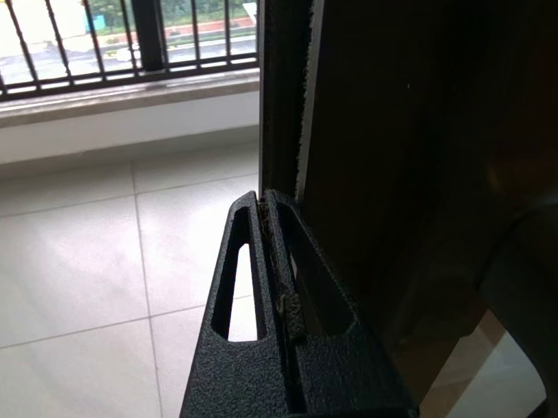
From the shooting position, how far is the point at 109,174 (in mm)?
1785

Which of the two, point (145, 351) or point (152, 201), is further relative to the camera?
point (152, 201)

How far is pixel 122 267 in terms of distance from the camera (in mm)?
1444

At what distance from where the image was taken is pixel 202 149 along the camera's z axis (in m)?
1.930

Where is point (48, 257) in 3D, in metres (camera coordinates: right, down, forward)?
(-0.811, 0.172, 1.455)

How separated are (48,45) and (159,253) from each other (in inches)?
36.03

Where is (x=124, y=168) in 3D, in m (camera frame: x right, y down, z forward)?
(-0.662, -0.172, 1.819)

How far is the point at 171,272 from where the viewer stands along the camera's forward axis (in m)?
1.438

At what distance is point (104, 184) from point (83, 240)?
313 millimetres

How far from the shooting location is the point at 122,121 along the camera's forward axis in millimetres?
1780

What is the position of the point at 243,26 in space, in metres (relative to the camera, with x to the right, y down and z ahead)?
(-0.152, -0.739, 1.793)

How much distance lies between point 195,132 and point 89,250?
71.8cm

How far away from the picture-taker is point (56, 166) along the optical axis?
179.2 centimetres

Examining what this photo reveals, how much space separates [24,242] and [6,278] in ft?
0.526

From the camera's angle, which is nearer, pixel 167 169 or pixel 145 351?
pixel 145 351

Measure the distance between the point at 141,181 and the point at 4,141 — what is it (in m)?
0.568

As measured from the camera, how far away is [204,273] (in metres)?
1.419

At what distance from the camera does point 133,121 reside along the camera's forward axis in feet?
5.893

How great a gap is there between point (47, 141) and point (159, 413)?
1211 mm

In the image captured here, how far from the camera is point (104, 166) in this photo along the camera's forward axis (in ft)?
6.011
